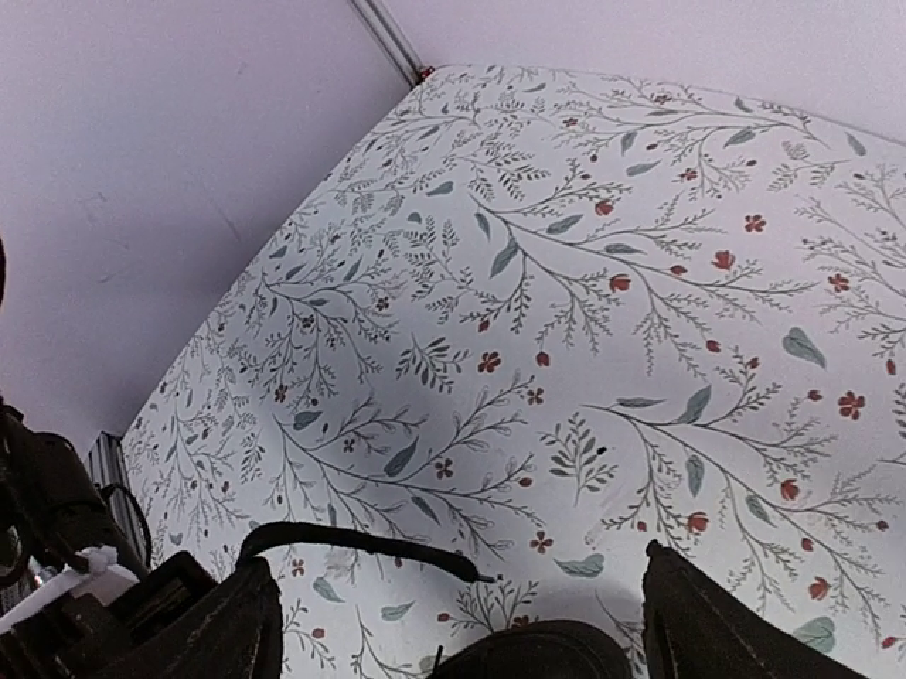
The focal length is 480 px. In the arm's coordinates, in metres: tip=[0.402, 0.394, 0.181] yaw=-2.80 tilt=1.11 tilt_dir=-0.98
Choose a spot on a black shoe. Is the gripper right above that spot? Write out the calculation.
Black shoe: at (552, 650)
Where the gripper would land: (609, 600)
Gap right in the image ≈ -0.022 m
Gap up in the image ≈ -0.023 m
Image right, in the arm's axes = (cos(yaw), sin(yaw)) = (cos(-2.80), sin(-2.80)) = (-0.942, -0.335)
Image up, in the arm's axes = (-sin(yaw), cos(yaw)) = (0.335, -0.942)
Move = gap right × image right + gap up × image up = -0.022 × (-0.942, -0.335) + (-0.023) × (0.335, -0.942) = (0.013, 0.029) m
New position = tip + move = (0.402, 0.394) + (0.013, 0.029) = (0.415, 0.423) m
Distance to move = √(0.013² + 0.029²) = 0.032 m
Lined up (within 0.02 m)? 0.032 ≥ 0.02, so no
